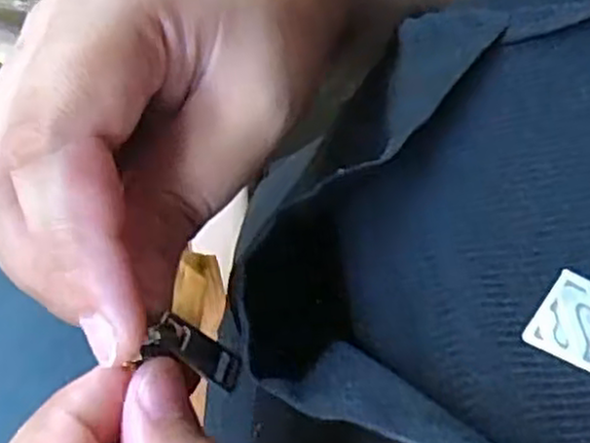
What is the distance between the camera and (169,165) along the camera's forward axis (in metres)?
0.167

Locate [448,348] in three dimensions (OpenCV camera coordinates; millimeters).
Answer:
(37, 30, 182)

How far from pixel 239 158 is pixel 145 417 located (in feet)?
0.203

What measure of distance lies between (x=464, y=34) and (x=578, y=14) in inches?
1.38

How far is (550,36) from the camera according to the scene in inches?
7.66

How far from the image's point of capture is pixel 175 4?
16.1cm

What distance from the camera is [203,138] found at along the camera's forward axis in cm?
16.7

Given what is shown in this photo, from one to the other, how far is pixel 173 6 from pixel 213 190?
4.4cm

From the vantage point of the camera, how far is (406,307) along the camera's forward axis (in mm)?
189

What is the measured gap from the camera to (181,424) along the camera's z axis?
0.489 ft

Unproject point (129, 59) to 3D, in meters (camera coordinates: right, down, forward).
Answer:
(-0.035, -0.034, 0.147)

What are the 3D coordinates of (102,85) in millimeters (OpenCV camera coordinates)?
(-39, -28, 141)

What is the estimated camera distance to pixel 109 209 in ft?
0.458

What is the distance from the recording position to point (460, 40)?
0.216m

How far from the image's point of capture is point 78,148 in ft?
0.449

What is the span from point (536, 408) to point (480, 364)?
0.050 feet
